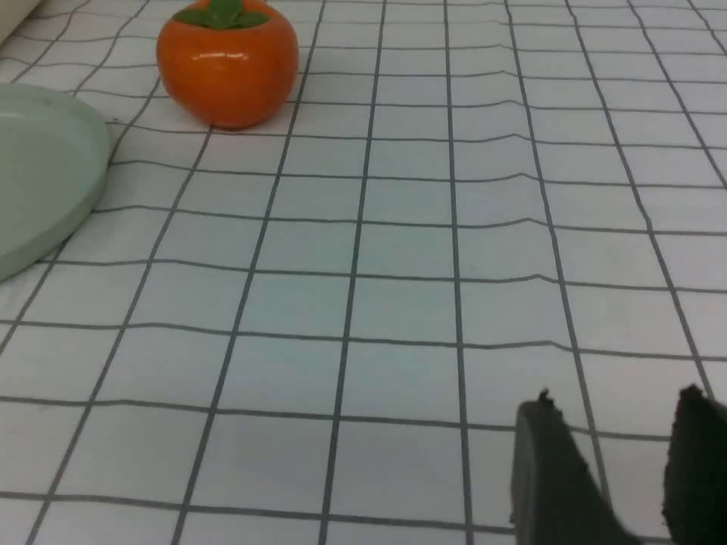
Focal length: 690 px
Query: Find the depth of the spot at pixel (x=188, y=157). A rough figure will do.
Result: It's 0.40 m away.
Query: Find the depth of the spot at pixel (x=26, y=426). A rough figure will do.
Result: It's 0.26 m away.
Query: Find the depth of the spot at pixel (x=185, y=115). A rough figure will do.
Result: It's 0.43 m away.
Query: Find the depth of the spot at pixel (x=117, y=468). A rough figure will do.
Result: It's 0.25 m away.
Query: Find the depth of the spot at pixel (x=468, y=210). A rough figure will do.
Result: It's 0.35 m away.
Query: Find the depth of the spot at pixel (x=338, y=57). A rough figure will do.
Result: It's 0.49 m away.
